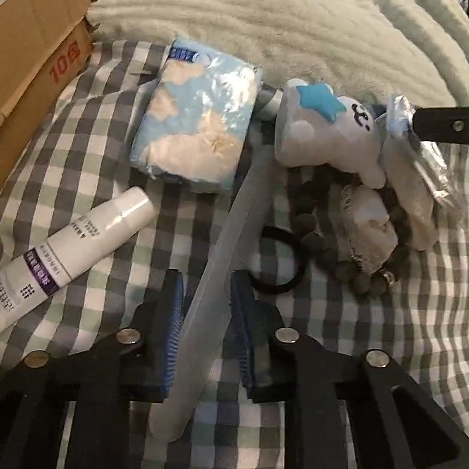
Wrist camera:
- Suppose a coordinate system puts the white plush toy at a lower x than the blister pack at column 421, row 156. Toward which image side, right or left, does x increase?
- Right.
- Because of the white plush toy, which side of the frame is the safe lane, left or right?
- Left.
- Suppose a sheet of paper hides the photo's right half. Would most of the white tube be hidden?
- No.
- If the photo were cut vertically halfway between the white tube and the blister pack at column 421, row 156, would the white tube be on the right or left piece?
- Left.
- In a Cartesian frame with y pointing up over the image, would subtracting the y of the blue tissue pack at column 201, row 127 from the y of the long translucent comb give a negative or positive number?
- Negative.
